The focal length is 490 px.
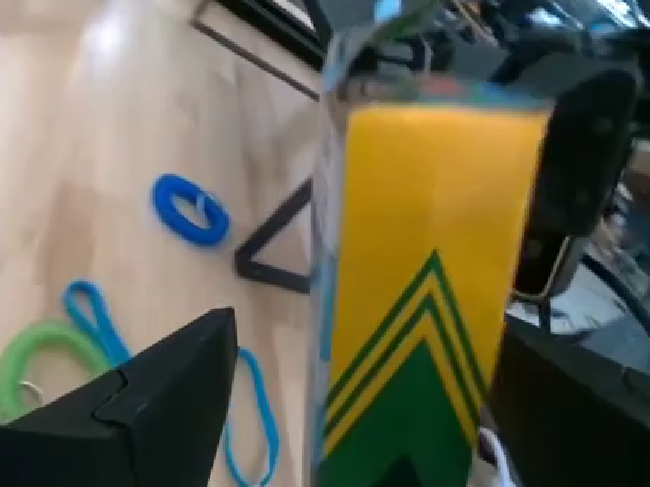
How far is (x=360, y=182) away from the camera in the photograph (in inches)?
2.58

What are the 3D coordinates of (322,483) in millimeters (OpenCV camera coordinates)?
(0, 38, 78)

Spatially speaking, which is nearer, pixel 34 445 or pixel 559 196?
pixel 34 445

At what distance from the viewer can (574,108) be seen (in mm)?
156

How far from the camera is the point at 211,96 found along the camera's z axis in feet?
1.438

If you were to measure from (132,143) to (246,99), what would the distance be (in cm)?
17.4

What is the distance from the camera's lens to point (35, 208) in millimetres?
249

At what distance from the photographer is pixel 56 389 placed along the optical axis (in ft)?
0.666

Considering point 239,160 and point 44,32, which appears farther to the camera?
point 239,160

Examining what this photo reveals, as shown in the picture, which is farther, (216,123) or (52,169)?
(216,123)

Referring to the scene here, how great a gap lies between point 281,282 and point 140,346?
0.124 metres

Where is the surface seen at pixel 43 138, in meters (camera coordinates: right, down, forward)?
(-0.162, -0.060, 0.278)

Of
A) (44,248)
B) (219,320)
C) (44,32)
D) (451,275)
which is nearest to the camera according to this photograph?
(451,275)

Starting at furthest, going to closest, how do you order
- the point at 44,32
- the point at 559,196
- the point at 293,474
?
1. the point at 44,32
2. the point at 293,474
3. the point at 559,196

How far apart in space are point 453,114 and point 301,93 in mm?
553

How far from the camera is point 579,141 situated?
6.28 inches

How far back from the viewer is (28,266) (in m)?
0.228

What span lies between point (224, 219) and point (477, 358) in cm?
28.0

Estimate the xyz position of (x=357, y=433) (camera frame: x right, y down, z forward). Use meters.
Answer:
(0.005, 0.029, 0.076)

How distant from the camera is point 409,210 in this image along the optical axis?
2.62 inches

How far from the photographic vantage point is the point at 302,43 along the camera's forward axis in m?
0.646

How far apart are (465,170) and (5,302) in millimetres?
218

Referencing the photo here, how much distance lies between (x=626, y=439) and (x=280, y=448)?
0.754 ft
